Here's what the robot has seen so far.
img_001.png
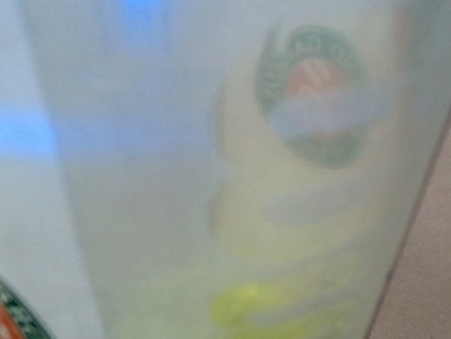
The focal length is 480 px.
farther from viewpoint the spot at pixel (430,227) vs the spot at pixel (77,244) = spot at pixel (430,227)
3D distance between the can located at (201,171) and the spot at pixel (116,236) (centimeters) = 1.4
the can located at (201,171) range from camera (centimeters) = 6.4
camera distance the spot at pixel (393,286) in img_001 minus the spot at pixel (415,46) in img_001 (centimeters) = 8.1
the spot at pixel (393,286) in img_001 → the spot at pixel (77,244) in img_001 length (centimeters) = 17.3
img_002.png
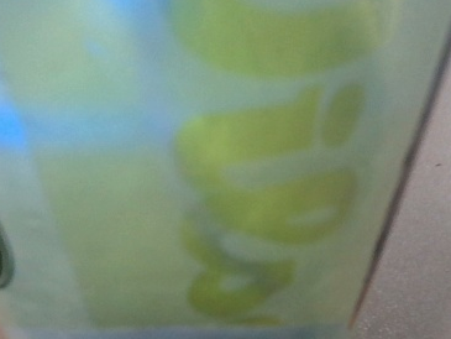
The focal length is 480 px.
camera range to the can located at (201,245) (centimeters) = 6.8
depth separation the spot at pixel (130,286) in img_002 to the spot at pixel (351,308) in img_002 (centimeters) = 6.3
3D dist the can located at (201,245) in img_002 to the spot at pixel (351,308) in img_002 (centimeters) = 8.8
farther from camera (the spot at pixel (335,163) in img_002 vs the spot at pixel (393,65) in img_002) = spot at pixel (393,65) in img_002
